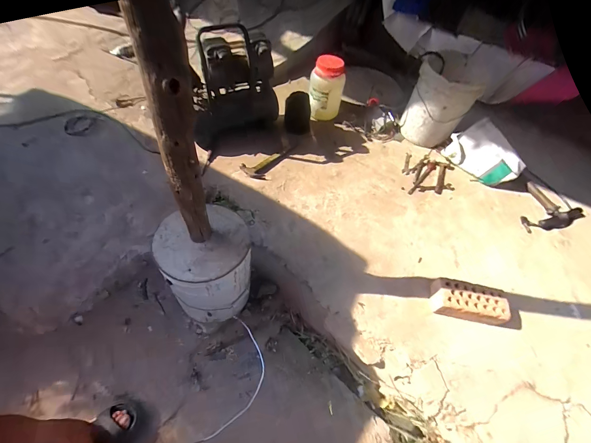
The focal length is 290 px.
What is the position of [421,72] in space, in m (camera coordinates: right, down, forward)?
(0.577, -0.682, 1.334)

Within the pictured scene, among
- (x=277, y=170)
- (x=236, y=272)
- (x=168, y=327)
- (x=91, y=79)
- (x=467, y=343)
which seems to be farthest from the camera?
(x=91, y=79)

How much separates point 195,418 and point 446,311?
92.6 centimetres

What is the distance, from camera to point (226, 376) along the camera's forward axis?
1046mm

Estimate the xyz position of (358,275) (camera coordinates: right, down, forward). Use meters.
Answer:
(0.247, 0.211, 1.144)

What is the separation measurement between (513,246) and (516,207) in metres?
0.22

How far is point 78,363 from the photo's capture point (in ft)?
3.31

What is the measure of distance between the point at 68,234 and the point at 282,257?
0.86 meters

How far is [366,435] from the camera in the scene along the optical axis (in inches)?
37.49

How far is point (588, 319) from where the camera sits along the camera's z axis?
106.9 centimetres

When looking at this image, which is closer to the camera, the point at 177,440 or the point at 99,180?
the point at 177,440

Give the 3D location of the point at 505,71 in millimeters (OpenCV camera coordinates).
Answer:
(1071, -763, 1486)

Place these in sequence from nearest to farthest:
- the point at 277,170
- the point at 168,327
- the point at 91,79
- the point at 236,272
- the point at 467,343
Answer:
the point at 236,272
the point at 467,343
the point at 168,327
the point at 277,170
the point at 91,79

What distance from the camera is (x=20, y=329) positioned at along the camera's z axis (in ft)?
3.39

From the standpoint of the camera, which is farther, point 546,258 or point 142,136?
point 142,136

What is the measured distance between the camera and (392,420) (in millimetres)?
1041

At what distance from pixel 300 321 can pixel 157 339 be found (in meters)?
0.55

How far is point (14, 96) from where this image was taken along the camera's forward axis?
157.0 centimetres

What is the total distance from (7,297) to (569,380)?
77.90 inches

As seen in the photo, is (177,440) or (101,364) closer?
(177,440)

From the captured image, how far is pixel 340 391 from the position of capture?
1.03m

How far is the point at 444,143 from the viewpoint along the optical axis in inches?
57.74

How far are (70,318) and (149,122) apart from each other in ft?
3.28
